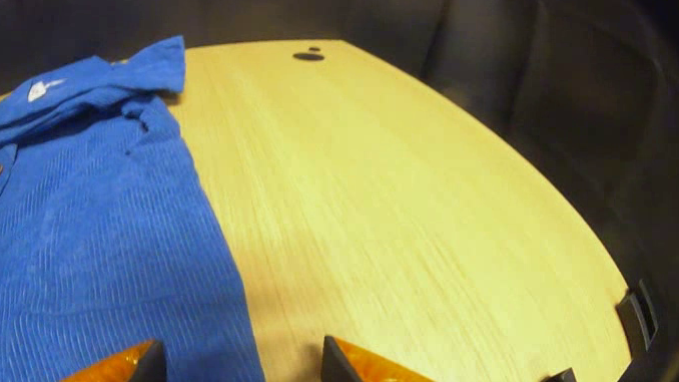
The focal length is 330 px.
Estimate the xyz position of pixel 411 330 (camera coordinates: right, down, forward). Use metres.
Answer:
(0.045, 0.084, 0.161)

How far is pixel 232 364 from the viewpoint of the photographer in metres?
0.125

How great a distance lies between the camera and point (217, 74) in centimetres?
41.8

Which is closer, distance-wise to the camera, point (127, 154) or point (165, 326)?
point (165, 326)

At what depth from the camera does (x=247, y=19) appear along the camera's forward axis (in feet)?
1.771

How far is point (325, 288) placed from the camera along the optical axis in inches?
6.85

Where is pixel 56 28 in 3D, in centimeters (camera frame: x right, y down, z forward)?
(-46.8, -37.6, 34.4)

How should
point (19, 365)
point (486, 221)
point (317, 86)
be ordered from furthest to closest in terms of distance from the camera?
1. point (317, 86)
2. point (486, 221)
3. point (19, 365)

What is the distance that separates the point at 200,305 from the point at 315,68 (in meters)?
0.434

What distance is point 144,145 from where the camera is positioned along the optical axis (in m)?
0.240

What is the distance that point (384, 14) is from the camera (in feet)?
2.124

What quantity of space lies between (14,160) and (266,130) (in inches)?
10.97

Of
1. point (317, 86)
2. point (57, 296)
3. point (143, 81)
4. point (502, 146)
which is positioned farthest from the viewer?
point (317, 86)

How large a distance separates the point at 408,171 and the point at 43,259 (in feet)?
0.953

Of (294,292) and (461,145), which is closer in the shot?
(294,292)

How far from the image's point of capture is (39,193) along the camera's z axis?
18.0 cm

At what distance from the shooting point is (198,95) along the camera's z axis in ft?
1.154

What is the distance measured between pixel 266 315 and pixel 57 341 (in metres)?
0.118

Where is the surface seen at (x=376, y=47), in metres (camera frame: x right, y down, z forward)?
(0.115, -0.393, 0.717)

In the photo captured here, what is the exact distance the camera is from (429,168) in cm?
28.6

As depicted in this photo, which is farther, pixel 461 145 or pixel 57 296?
pixel 461 145

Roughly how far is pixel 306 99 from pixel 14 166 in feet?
1.124

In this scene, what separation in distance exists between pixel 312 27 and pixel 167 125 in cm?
49.5
